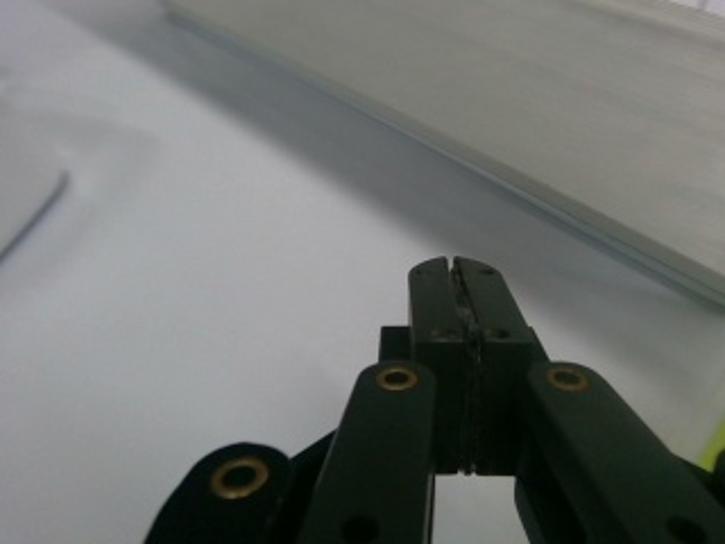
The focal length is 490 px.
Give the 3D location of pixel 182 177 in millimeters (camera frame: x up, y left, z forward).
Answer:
(49, 92, 264)

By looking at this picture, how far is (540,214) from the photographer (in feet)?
0.687

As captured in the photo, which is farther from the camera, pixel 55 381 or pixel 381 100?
pixel 381 100

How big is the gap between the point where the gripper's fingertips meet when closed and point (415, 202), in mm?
122

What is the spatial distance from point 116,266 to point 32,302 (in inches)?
1.52

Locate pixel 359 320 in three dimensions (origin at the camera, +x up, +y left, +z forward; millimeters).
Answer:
(-20, 1, 199)

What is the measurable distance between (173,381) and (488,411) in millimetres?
157

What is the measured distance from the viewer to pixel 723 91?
0.209 meters

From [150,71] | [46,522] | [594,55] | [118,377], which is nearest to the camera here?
[46,522]

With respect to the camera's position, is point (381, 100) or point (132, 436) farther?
point (381, 100)

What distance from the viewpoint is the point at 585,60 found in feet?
0.777

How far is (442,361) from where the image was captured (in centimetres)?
7.9

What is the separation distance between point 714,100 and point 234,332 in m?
0.234

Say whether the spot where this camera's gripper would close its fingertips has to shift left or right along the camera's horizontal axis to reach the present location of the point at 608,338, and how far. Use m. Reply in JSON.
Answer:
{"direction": "right", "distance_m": 0.071}

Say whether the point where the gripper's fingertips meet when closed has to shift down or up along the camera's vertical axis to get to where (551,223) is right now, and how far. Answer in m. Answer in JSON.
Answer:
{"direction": "up", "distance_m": 0.027}

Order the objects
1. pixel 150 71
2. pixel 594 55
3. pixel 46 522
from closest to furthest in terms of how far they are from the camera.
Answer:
pixel 46 522
pixel 594 55
pixel 150 71

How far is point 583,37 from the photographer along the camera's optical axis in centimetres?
24.7

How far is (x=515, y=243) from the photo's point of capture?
204 mm

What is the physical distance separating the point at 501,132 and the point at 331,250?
0.094 meters

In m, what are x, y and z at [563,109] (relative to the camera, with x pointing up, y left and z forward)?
(0.075, -0.093, 0.220)

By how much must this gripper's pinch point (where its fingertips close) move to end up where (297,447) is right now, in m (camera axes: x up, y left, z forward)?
(-0.056, 0.042, 0.066)

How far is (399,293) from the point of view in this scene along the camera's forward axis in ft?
0.664

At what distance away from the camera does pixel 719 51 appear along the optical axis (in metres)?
0.223

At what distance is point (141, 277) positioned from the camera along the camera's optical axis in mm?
232

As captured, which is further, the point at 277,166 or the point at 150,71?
the point at 150,71

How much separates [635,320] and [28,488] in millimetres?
230
